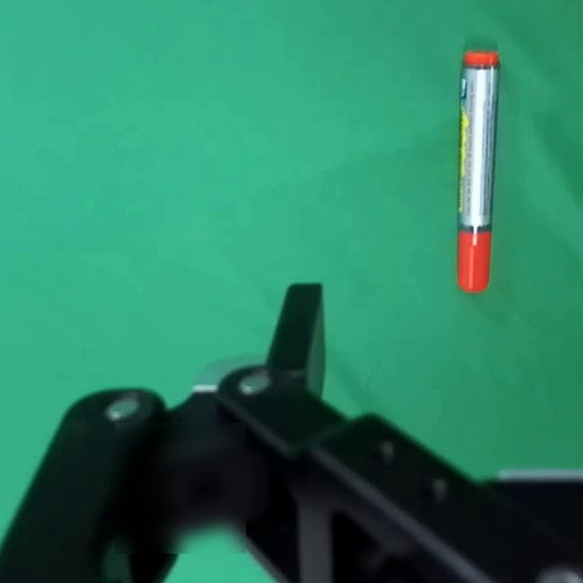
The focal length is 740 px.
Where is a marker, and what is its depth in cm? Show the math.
Location: (480, 71)
Edge pixels: (469, 291), (481, 52)
Size in pixels = sqrt((481 - 469)^2 + (291 - 52)^2) = 239 px
Real size ≈ 12.9 cm
Distance = focal length * real size / size in pixels = 740 * 12.9 / 239 = 39.9 cm
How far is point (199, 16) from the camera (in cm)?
36.9
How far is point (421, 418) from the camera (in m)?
0.443
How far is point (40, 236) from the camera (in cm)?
40.6
